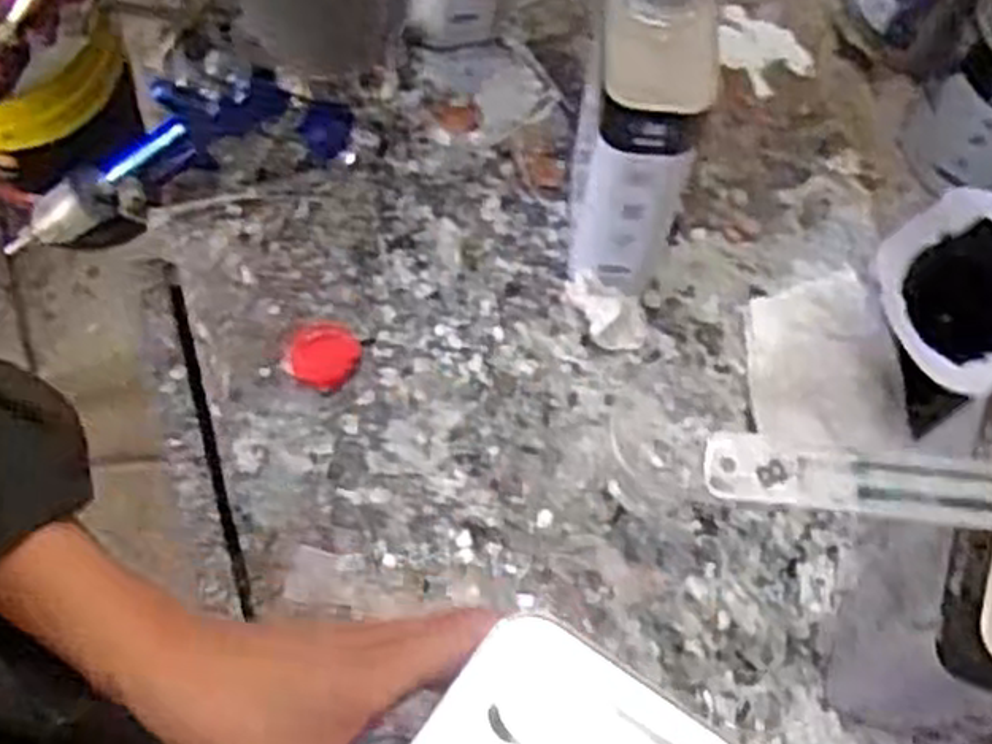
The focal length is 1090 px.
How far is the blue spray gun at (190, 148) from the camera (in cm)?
73.2
